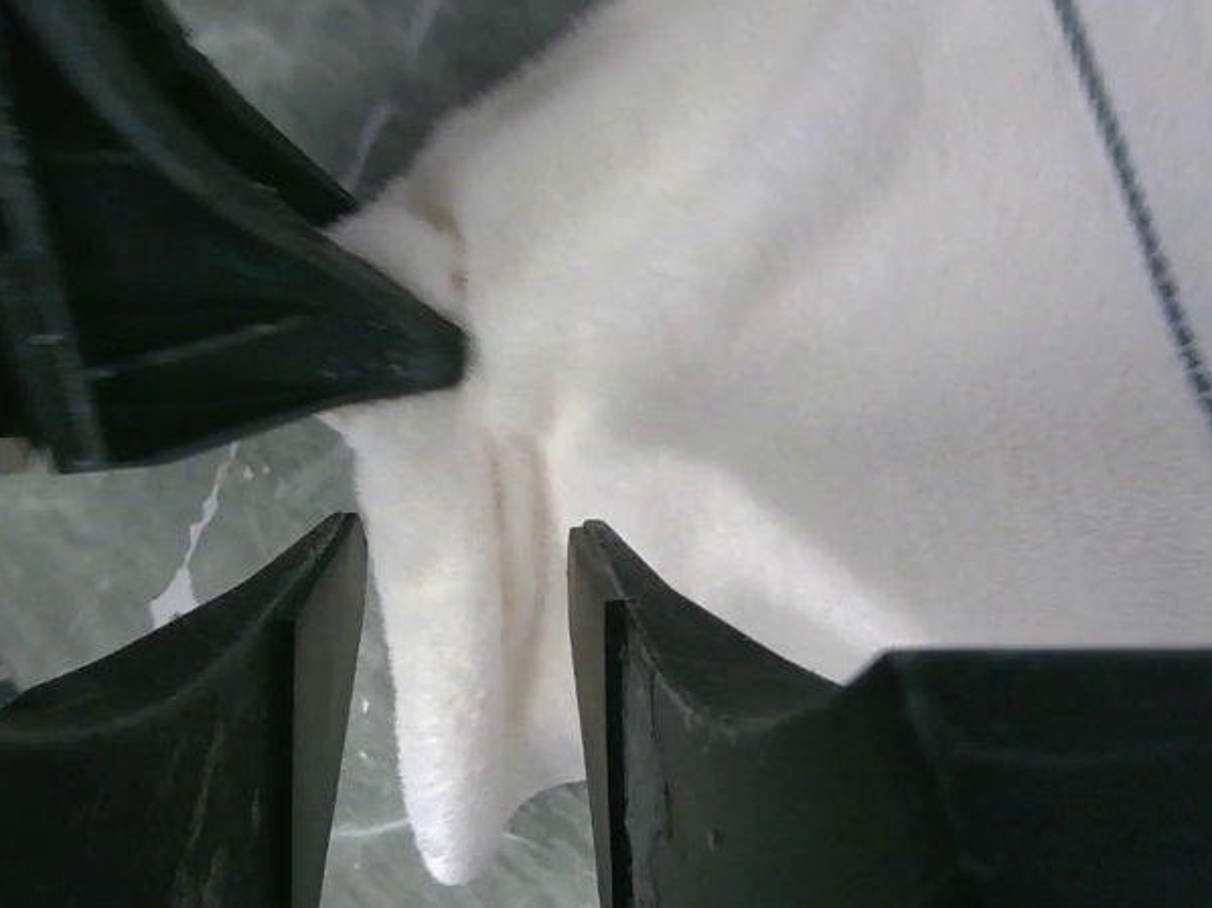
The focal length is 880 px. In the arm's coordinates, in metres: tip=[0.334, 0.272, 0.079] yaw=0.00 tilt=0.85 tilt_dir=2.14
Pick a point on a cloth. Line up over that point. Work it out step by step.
Cloth: at (874, 240)
Where the gripper would land: (599, 475)
Error right in the picture ≈ 0.054 m
Error up in the picture ≈ 0.050 m
Picture right, in the arm's axes = (cos(yaw), sin(yaw)) = (cos(0.00), sin(0.00)) = (1.000, 0.000)
Picture up, in the arm's axes = (-sin(yaw), cos(yaw)) = (0.000, 1.000)
Move = error right × picture right + error up × picture up = 0.054 × (1.000, 0.000) + 0.050 × (0.000, 1.000) = (0.054, 0.050) m
Goal = tip + move = (0.334, 0.272) + (0.054, 0.050) = (0.388, 0.322) m
Distance to move = √(0.054² + 0.050²) = 0.074 m
Lined up before the move (within 0.02 m)? 0.074 ≥ 0.02, so no
